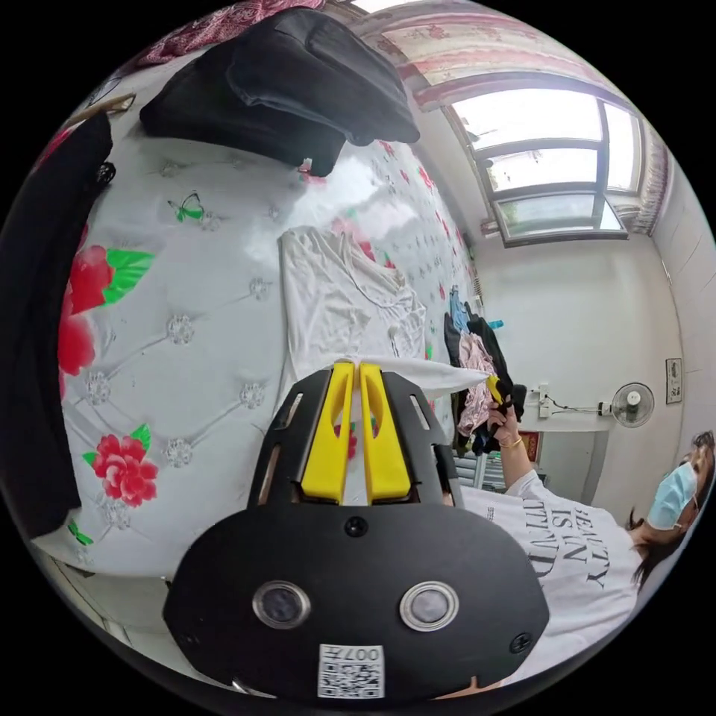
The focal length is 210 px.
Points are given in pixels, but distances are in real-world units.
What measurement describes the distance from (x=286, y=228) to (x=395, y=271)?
0.378 meters

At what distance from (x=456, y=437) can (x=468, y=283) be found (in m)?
1.416

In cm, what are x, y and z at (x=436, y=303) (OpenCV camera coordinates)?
(34.9, -27.6, 90.7)

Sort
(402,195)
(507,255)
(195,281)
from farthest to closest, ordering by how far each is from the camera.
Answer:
(507,255)
(402,195)
(195,281)

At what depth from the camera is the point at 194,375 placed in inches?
8.27

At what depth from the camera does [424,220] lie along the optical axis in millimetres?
934

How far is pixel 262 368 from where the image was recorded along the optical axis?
0.945ft

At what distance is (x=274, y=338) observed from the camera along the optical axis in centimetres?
30.6

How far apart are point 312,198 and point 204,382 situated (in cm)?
42.1

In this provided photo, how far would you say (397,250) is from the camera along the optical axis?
25.53 inches

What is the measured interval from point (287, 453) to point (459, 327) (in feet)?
4.124

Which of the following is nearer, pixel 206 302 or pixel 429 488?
pixel 429 488

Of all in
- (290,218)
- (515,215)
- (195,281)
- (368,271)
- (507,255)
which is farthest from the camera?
(507,255)

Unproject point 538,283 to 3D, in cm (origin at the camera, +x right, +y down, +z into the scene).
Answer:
(201.1, -91.7, 176.5)

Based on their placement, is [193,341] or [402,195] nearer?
[193,341]

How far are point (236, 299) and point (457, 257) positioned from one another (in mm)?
1795

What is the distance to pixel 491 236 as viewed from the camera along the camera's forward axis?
1894 millimetres

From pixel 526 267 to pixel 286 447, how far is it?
113.35 inches

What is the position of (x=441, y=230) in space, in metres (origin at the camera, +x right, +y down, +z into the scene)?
(0.550, -0.909, 1.207)

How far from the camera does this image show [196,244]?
20.3 centimetres

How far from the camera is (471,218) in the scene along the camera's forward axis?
1.877m

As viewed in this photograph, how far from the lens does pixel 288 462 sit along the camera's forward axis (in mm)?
67

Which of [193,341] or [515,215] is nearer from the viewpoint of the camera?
[193,341]
